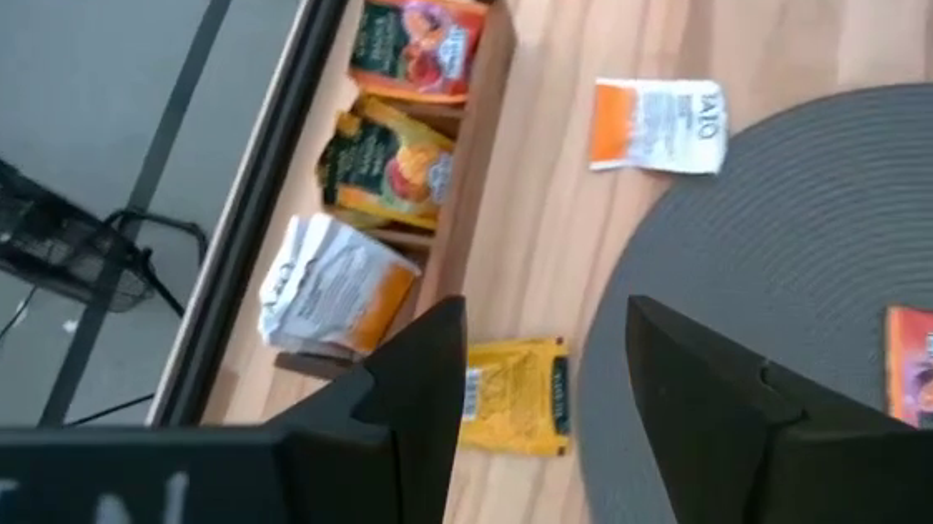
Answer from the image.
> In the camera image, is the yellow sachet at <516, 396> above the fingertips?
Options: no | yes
no
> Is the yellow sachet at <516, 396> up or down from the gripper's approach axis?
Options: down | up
down
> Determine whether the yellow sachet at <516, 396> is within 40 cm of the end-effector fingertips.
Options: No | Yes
Yes
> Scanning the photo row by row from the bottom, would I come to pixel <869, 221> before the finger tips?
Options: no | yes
no
